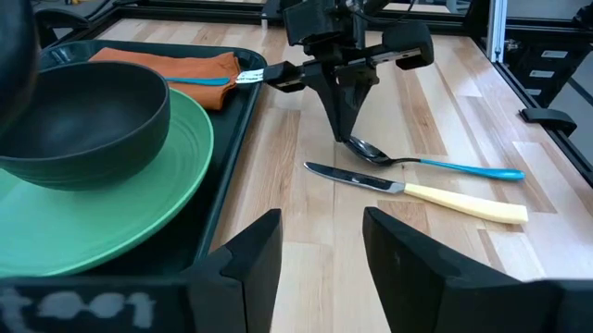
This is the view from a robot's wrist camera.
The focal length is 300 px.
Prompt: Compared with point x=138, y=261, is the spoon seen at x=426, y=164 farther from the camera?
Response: Yes

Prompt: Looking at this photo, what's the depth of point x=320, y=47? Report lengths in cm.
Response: 31.5 centimetres

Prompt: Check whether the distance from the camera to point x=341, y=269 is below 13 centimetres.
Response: No

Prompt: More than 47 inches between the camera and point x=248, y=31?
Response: No

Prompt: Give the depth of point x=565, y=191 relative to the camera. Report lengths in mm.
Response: 316 millimetres

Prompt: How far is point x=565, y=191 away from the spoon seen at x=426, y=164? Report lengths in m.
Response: 0.145 metres

